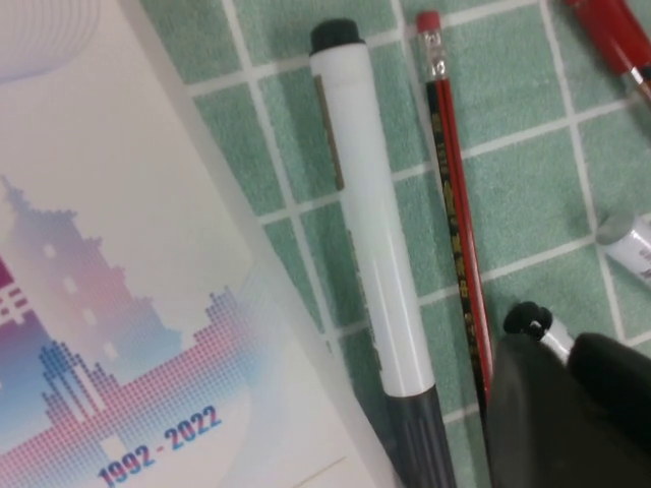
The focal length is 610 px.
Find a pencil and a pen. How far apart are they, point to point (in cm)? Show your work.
Pencil: at (454, 202), depth ≈ 17.6 cm
Pen: at (371, 254), depth ≈ 16.6 cm
Difference in the image plane ≈ 2.8 cm
Depth difference = 17.6 − 16.6 = 1.0 cm
Total distance = √(difference in the image plane² + depth difference²) = √(2.8² + 1.0²) = 3.0 cm
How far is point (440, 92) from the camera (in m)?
0.17
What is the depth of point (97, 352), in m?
0.14
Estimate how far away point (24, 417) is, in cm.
14.2
